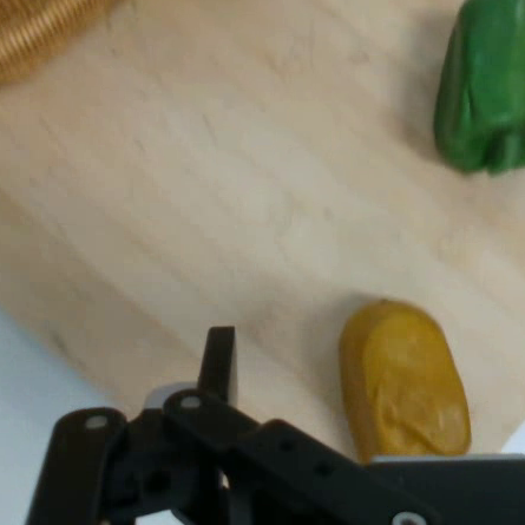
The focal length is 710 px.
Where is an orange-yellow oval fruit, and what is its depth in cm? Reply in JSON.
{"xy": [405, 398], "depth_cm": 31.9}
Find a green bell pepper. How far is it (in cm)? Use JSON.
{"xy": [514, 85], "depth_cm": 32.9}
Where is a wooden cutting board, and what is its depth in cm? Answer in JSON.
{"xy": [223, 162], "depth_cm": 37.3}
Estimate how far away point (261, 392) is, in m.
0.352
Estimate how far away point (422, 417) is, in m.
0.317
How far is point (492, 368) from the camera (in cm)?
36.2
